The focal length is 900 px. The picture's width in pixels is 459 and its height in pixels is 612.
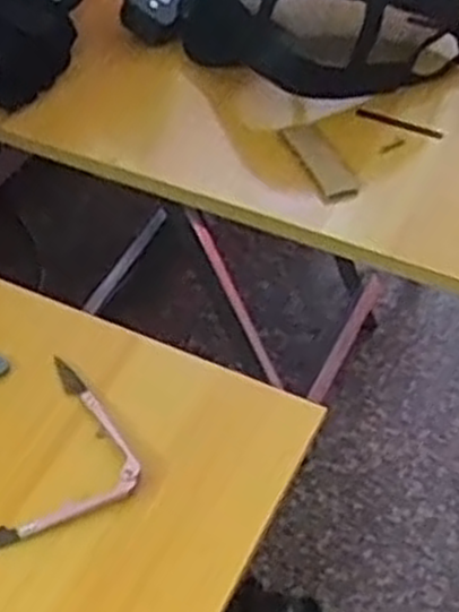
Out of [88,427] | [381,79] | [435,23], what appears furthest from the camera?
[435,23]

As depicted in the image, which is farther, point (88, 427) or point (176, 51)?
point (176, 51)

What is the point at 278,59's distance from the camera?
2.626 feet

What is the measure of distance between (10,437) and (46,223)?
0.943 m

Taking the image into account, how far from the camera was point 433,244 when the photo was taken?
43.39 inches

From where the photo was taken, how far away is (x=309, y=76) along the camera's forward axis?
79.4 centimetres

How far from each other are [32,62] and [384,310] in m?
0.781

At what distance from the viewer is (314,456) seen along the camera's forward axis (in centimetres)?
119.5

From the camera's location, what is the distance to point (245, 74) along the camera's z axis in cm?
81.4

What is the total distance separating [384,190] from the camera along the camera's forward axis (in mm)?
1032

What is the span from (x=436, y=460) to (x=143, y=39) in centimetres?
68.8

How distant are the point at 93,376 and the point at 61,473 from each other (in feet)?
0.229

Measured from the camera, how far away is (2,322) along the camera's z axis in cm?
54.6

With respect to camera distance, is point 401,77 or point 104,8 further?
point 104,8

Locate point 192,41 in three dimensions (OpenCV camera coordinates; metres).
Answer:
(-0.035, -0.231, 0.831)

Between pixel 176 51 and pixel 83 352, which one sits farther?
pixel 176 51

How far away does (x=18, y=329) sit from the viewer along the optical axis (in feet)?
1.786

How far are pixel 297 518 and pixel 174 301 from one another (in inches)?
15.34

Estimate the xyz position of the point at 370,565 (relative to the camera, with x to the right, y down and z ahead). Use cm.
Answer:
(17.3, 31.8, 110.3)

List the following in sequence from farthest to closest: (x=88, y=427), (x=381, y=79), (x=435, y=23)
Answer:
(x=435, y=23), (x=381, y=79), (x=88, y=427)

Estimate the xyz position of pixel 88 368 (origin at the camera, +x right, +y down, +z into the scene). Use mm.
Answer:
(-84, 37, 534)

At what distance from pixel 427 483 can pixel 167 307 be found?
1.482 feet

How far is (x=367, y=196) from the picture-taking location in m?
1.049
